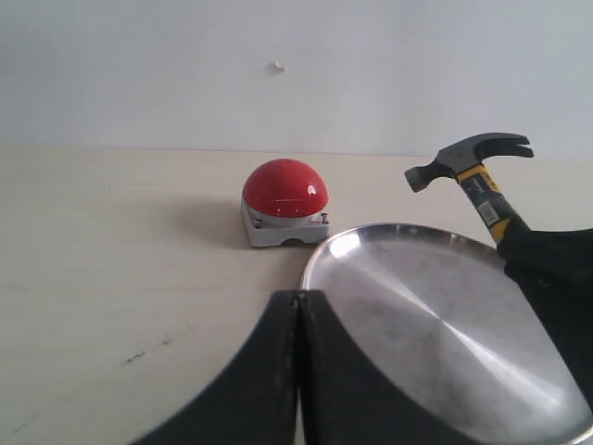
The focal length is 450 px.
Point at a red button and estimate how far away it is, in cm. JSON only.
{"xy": [284, 188], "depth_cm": 46.1}
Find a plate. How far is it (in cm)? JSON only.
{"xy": [435, 316], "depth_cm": 41.2}
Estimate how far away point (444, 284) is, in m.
0.454
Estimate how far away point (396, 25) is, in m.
0.589
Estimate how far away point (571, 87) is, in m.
0.706
